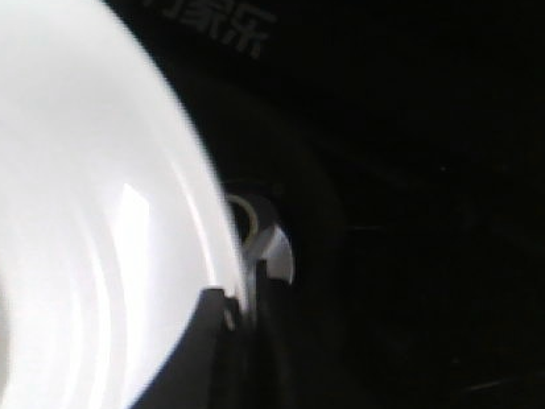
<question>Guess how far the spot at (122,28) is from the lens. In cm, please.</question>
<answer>11.6cm.</answer>
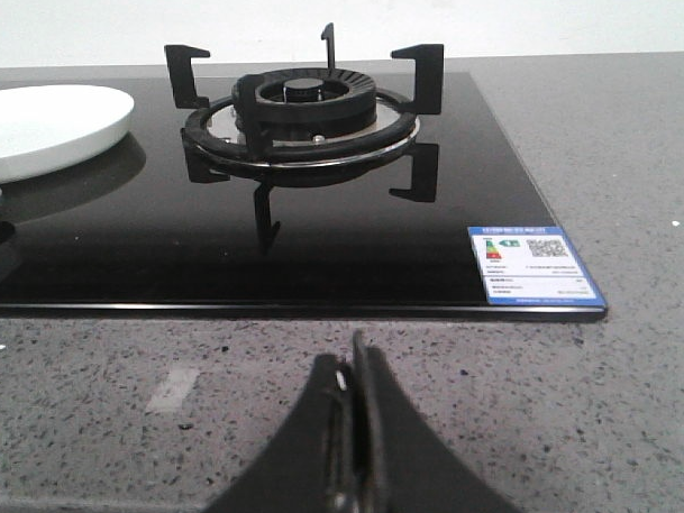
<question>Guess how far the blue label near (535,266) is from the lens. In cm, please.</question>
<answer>25.5cm.</answer>
